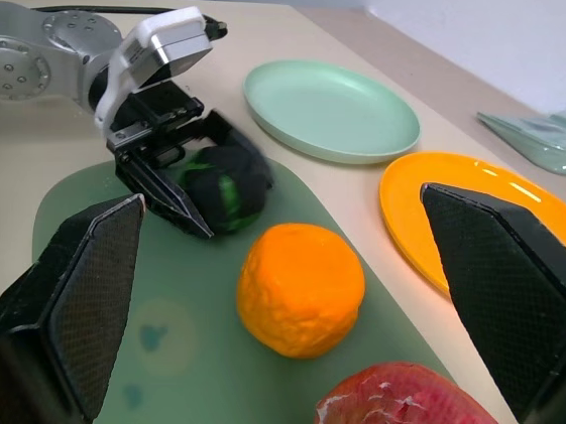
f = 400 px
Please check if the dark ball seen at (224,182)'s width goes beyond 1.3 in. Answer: Yes
